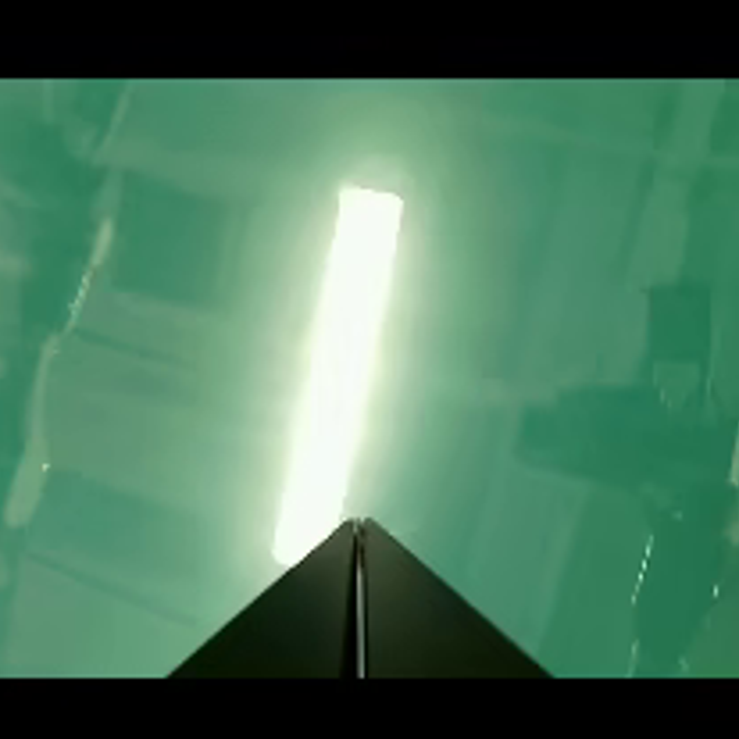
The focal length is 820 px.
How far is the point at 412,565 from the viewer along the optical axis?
13.9cm

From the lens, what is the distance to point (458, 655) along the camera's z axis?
10.6 centimetres

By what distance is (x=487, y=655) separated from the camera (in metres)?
0.107

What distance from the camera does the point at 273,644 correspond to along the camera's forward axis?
109 millimetres

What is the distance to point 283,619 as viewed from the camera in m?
0.117

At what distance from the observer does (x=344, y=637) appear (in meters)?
0.131

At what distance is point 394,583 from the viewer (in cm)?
13.1
